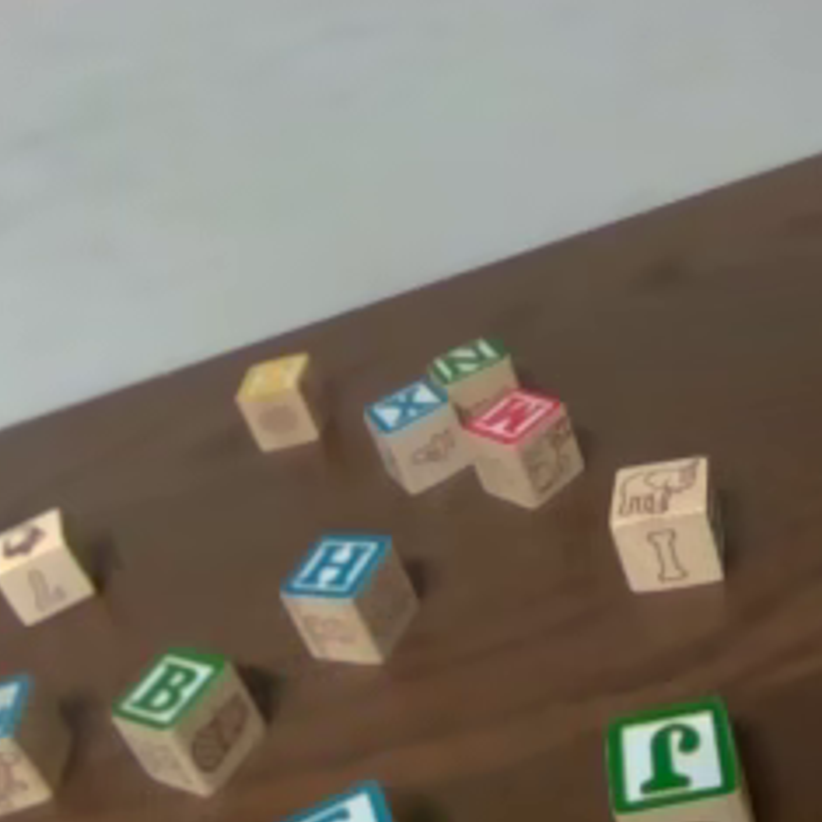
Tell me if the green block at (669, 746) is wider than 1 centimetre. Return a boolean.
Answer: True
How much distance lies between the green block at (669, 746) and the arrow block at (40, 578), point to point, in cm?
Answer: 28.5
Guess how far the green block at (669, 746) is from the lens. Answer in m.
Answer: 0.273
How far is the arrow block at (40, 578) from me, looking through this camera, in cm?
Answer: 45.0
